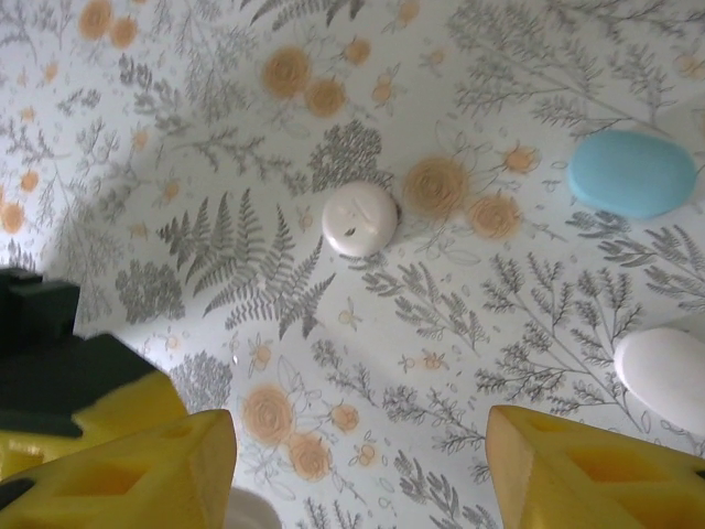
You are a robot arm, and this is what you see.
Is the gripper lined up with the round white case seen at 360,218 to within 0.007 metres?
No.
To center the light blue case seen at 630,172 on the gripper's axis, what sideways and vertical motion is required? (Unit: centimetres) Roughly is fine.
Aligning the claw with the light blue case seen at 630,172 in the gripper frame takes 14 centimetres right and 2 centimetres up.
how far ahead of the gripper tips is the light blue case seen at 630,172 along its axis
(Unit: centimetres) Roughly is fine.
The light blue case seen at 630,172 lies ahead of the gripper tips, along the gripper axis, by 15 centimetres.
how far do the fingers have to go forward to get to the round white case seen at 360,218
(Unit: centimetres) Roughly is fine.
In the gripper's forward direction, the gap from the tips to the round white case seen at 360,218 measures 19 centimetres.
